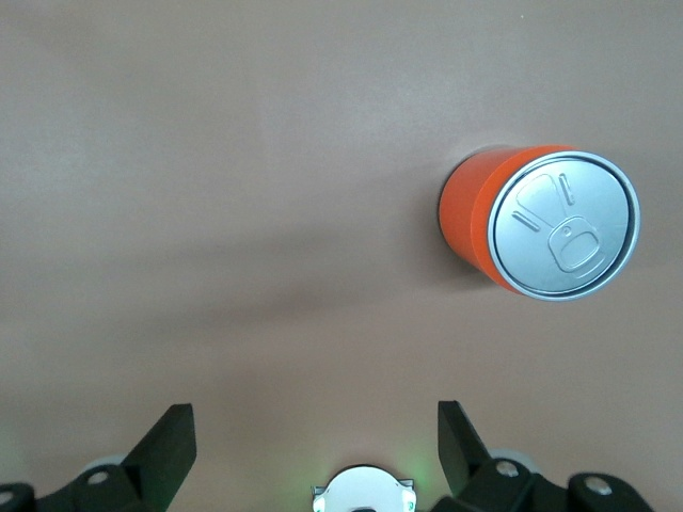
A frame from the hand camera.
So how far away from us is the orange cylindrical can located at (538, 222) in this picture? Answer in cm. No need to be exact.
The depth is 44cm.
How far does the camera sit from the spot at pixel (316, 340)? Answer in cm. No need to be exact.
70cm from the camera.
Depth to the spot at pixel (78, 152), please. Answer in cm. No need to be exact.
63cm or so.
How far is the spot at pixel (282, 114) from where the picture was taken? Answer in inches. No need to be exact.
24in from the camera.
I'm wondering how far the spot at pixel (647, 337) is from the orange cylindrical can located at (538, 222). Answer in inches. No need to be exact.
Close to 17in.
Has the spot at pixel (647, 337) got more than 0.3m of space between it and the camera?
yep
